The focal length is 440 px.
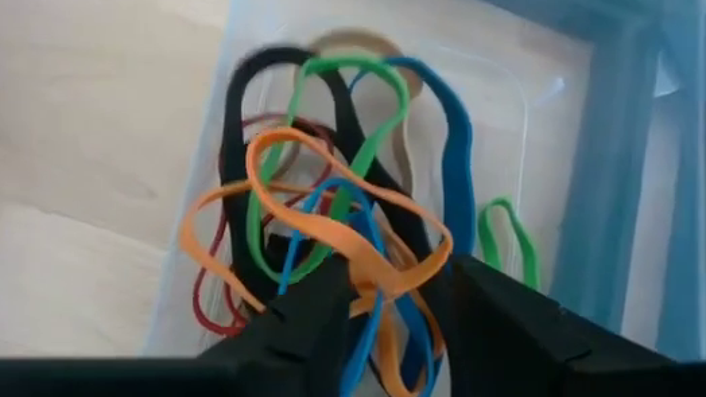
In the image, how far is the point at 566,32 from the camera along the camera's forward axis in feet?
0.696

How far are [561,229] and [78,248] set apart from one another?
0.199 metres

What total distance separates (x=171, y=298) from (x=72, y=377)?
140 millimetres

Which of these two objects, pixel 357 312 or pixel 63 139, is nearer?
pixel 357 312

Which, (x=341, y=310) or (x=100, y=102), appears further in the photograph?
(x=100, y=102)

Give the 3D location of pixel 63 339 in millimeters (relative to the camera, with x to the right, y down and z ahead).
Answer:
(-104, 51, 157)

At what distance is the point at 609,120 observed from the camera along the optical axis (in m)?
0.194

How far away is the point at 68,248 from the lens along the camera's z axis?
0.534 ft

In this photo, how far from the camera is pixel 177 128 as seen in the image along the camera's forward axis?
0.580 ft

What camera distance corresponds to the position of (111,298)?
0.162 m

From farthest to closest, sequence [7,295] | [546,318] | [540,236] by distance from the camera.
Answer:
[540,236] → [7,295] → [546,318]

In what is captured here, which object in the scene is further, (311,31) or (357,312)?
(311,31)

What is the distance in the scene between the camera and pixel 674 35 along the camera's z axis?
19.2cm

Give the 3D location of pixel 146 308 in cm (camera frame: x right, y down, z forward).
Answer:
(-7.7, 4.1, 16.3)

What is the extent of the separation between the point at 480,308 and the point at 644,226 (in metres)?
0.153

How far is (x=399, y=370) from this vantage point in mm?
134

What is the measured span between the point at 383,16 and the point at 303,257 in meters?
0.128

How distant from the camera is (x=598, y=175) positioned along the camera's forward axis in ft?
0.622

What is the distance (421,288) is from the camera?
0.440ft

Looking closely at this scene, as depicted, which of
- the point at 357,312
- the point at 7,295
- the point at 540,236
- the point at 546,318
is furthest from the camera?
the point at 540,236

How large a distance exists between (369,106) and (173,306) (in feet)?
0.373

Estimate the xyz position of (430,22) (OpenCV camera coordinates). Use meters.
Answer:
(0.036, -0.083, 0.203)

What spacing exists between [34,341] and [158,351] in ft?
0.140
